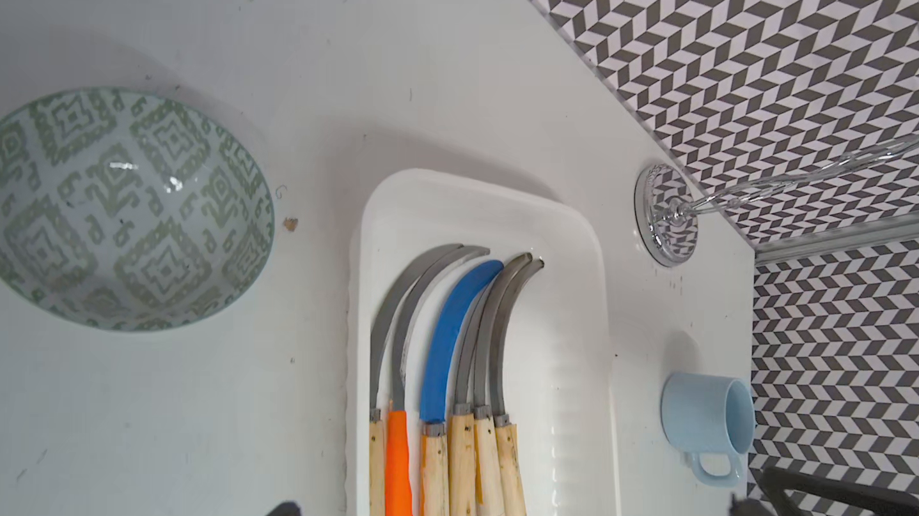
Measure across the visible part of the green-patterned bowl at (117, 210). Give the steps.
Actual span ≈ 12.1 cm
Edges: (94, 328), (140, 92)
Apparent span = √((140 − 94)² + (328 − 92)²) = 240 px
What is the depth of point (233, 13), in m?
0.323
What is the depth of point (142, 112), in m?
0.242
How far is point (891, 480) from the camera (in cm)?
64.5
